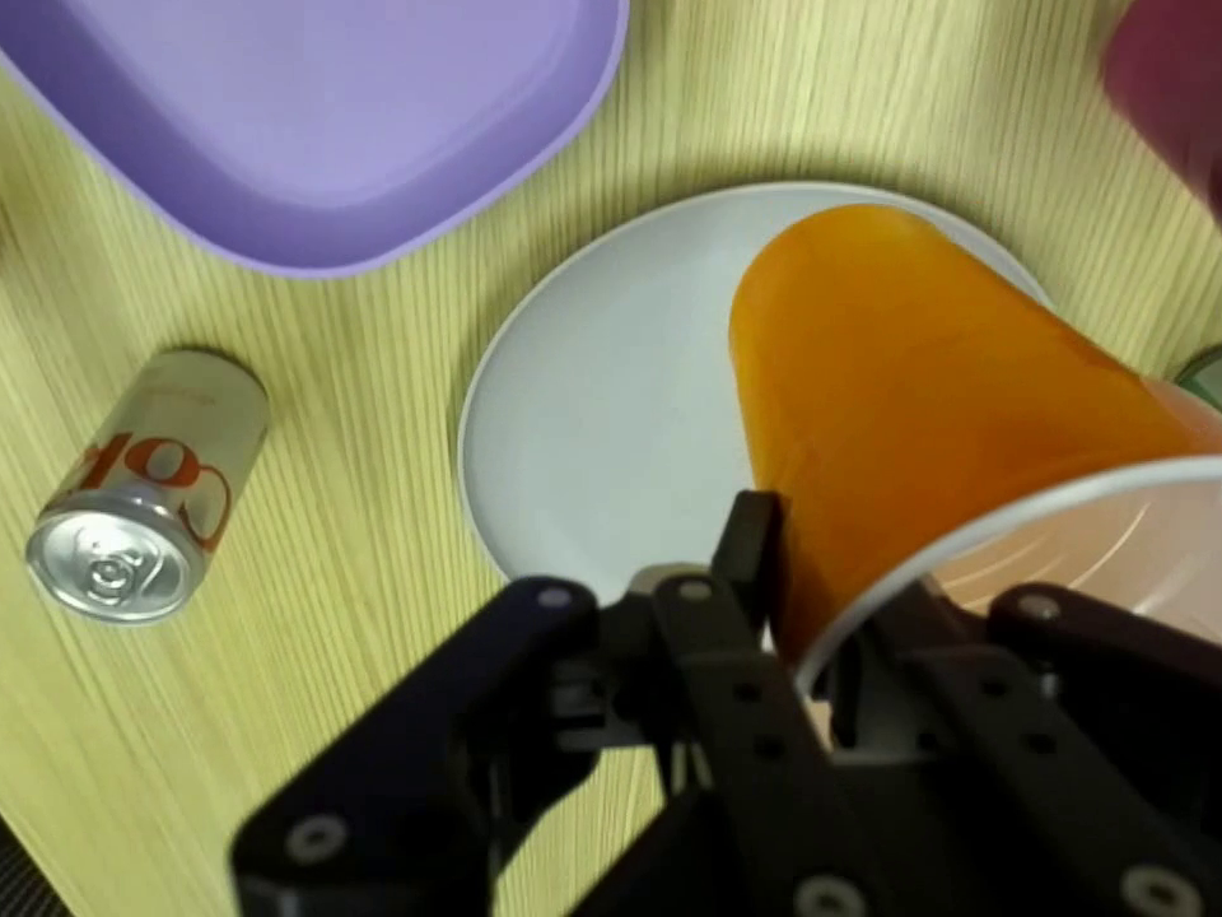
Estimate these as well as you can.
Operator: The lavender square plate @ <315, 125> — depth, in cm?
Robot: roughly 33 centimeters
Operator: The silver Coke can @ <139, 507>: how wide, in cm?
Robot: roughly 5 centimeters
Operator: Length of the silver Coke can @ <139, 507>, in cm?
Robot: roughly 11 centimeters
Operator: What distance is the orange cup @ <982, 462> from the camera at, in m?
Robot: roughly 0.12 meters
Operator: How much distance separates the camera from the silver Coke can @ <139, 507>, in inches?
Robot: roughly 12 inches
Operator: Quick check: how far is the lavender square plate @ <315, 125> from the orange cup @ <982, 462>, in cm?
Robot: roughly 28 centimeters
